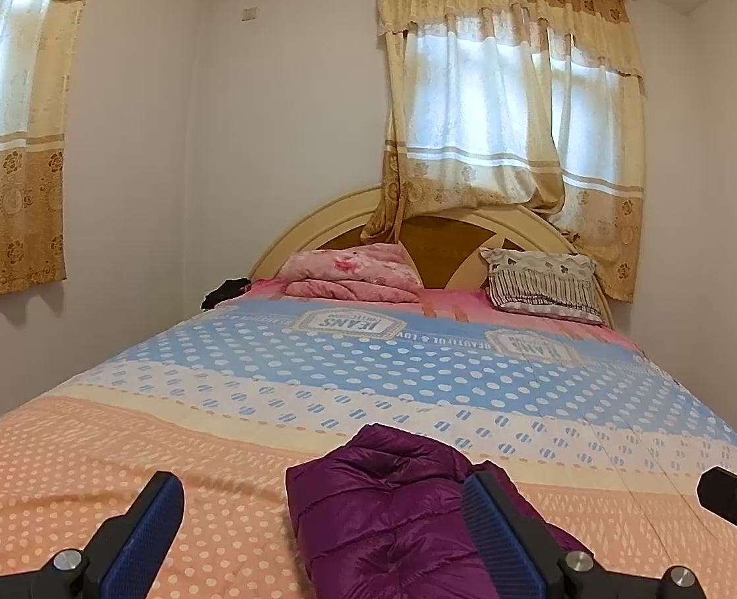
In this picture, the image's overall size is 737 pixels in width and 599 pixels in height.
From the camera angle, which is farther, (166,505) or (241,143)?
(241,143)

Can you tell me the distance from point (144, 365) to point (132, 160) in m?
1.463

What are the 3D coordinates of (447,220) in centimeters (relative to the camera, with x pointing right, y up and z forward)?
(39.7, 39.9, 198.6)

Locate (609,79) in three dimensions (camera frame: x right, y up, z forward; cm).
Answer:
(133.5, 125.5, 171.1)

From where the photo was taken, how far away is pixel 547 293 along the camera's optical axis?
1.725m

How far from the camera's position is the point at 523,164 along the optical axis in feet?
6.055

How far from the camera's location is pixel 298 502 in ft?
1.139

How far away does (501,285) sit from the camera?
69.98 inches

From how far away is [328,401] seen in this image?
2.370ft

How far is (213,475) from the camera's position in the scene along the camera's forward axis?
0.448 m

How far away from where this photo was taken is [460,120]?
1870mm

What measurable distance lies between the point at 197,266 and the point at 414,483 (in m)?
2.246

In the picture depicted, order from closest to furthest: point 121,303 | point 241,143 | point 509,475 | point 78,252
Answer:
point 509,475, point 78,252, point 121,303, point 241,143

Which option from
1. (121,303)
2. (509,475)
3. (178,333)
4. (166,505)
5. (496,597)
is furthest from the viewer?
(121,303)

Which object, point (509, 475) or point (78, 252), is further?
point (78, 252)

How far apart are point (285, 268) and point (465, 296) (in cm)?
80.6

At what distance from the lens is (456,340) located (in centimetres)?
118.3

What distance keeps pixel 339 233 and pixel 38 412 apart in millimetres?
1707

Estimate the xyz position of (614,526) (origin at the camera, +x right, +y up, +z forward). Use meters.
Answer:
(0.341, -0.279, 0.407)

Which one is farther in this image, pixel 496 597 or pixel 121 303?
pixel 121 303

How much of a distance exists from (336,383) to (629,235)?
6.130 feet

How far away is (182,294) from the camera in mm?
2341

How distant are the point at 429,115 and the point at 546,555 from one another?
2.120 meters
